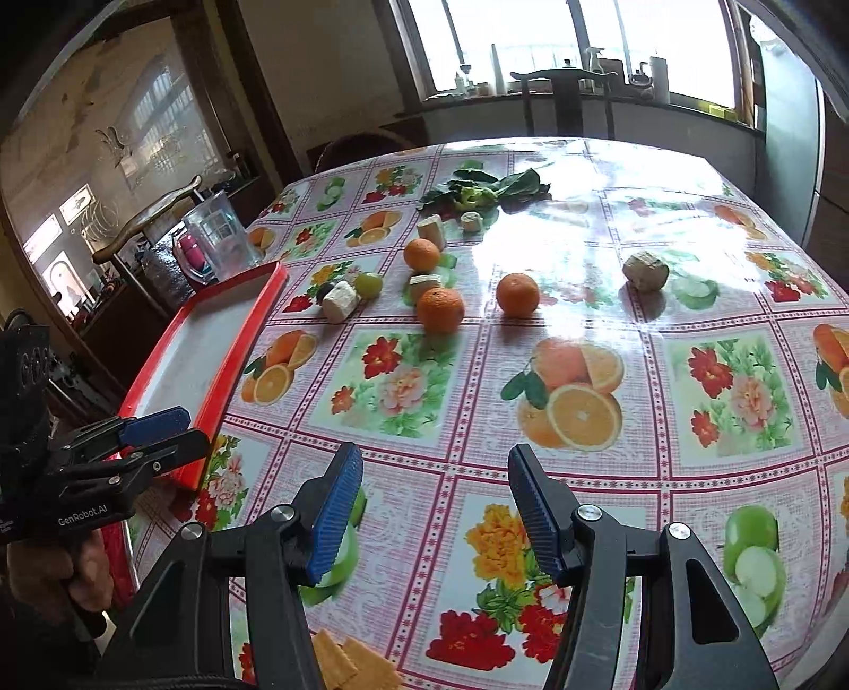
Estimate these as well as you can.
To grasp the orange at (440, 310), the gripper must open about 3.5 cm.
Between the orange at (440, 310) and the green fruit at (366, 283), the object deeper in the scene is the green fruit.
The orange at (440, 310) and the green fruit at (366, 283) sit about 10.3 cm from each other.
